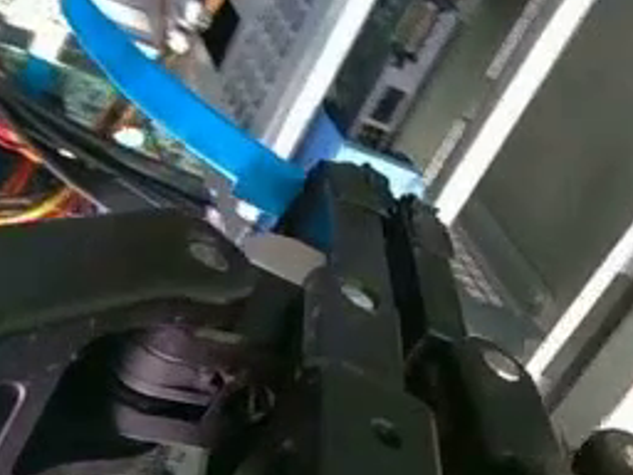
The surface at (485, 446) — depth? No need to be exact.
Estimated at 11 centimetres.
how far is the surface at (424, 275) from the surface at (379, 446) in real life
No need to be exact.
Approximately 6 centimetres.
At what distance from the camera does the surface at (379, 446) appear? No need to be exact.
The depth is 9 centimetres.
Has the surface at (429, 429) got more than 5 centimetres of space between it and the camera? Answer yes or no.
Yes.
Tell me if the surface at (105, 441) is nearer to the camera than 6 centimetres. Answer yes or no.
No.
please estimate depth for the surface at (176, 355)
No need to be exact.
Close to 11 centimetres.
